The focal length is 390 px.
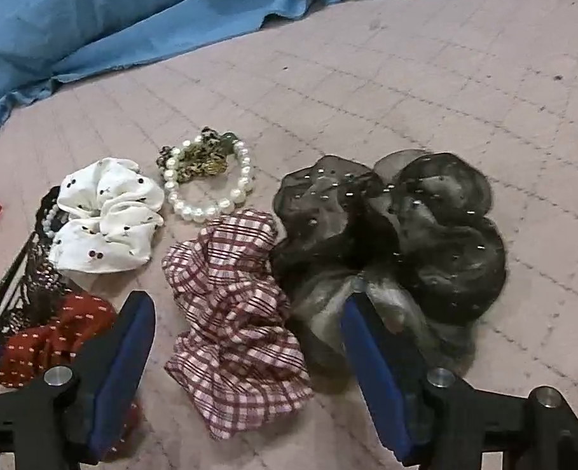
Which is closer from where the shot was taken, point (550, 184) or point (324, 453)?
point (324, 453)

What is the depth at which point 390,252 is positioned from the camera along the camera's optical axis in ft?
0.44

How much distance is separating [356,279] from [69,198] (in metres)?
0.20

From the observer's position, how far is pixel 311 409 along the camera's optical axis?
0.481ft

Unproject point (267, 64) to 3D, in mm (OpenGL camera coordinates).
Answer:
(-17, 147, -317)

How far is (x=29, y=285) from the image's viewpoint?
0.19 m

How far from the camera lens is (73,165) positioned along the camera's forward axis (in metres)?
0.33

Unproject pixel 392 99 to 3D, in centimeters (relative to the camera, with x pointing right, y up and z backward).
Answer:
(6.9, 8.6, -23.9)

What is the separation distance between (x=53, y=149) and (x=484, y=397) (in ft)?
1.42

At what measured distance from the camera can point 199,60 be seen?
0.37 metres

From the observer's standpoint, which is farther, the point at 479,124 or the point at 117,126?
the point at 117,126

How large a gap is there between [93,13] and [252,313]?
0.51 metres

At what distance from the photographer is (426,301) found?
128 mm

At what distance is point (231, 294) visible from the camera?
0.430 feet

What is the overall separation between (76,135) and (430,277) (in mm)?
380

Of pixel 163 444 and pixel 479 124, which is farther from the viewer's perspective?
pixel 479 124

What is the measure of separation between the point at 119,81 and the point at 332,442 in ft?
1.44

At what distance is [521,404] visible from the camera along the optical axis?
73 mm

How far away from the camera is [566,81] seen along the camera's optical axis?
7.73 inches

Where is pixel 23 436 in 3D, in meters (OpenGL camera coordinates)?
(-0.049, -0.041, -0.055)

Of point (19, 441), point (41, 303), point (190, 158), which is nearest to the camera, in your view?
point (19, 441)

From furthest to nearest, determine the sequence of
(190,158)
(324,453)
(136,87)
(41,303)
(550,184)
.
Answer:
(136,87) > (190,158) > (41,303) > (550,184) > (324,453)

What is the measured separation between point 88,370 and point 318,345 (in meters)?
0.08
